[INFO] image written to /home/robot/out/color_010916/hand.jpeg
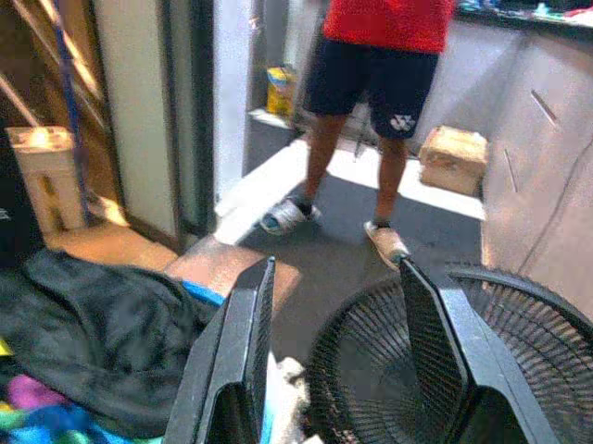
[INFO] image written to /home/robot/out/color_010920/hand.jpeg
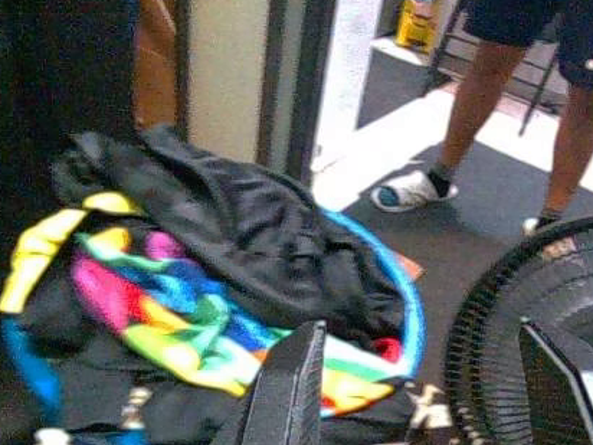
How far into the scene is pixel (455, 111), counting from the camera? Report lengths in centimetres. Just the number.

145.5

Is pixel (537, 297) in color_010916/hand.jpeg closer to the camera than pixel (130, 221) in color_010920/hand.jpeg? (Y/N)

Y

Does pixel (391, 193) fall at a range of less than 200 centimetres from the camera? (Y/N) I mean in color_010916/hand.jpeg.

Y

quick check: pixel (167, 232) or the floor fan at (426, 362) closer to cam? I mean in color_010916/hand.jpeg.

floor fan at (426, 362)

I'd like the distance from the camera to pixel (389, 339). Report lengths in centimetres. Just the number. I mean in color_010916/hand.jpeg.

43.0

